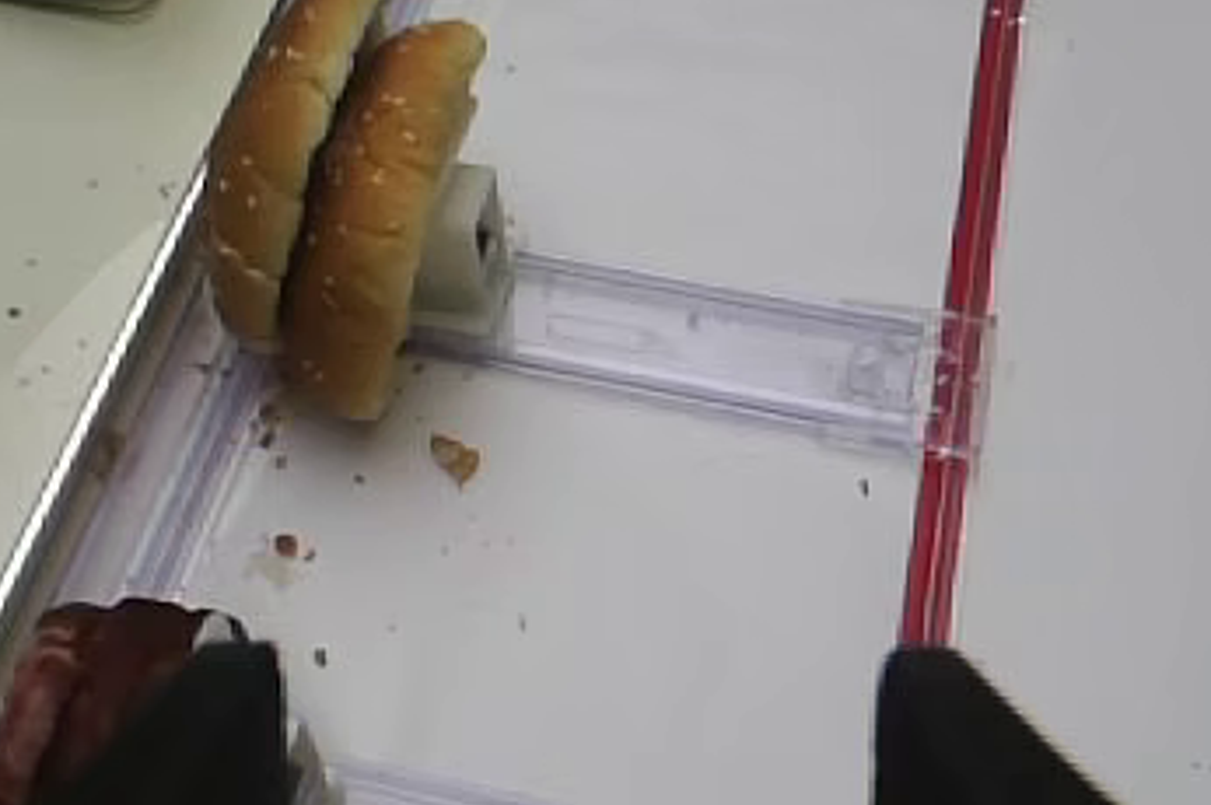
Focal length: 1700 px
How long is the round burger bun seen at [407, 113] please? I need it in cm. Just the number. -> 8.4
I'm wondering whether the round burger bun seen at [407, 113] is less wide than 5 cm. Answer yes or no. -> Yes.
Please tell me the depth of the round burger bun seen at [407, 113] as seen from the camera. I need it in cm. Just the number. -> 34.6
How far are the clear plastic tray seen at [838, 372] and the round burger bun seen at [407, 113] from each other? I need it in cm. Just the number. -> 12.4
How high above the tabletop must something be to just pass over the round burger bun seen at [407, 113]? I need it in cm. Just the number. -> 7.9
